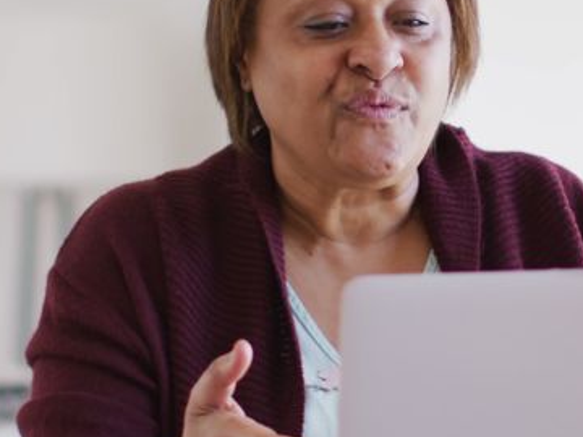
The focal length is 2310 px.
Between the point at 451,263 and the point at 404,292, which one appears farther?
the point at 451,263

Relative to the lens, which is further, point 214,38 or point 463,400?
point 214,38

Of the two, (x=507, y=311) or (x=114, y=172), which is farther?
(x=114, y=172)

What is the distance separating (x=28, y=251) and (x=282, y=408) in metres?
3.55

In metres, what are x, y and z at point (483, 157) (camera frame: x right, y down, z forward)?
(0.18, -0.06, 2.16)

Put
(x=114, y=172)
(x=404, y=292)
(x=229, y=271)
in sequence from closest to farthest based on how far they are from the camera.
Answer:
1. (x=404, y=292)
2. (x=229, y=271)
3. (x=114, y=172)

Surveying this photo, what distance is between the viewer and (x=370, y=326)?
124 cm

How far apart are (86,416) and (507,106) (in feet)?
9.96

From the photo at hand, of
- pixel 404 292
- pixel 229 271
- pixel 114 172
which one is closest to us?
pixel 404 292

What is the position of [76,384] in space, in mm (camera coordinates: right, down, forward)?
(-175, 136, 1910)

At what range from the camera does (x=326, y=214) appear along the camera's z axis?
82.6 inches

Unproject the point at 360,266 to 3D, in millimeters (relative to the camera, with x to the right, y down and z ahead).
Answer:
(62, 43, 2092)

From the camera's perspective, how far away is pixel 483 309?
1261 mm

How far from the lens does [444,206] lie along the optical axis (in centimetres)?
210

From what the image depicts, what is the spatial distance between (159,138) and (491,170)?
3230 millimetres

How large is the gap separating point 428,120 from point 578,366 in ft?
2.68

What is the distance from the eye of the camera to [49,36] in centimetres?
516

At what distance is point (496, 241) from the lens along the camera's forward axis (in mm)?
2088

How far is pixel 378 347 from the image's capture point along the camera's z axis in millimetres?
1247

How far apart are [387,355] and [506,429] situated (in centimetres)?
8

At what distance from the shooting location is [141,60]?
5.28 meters

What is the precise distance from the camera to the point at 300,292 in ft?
6.70

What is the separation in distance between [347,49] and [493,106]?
279 centimetres
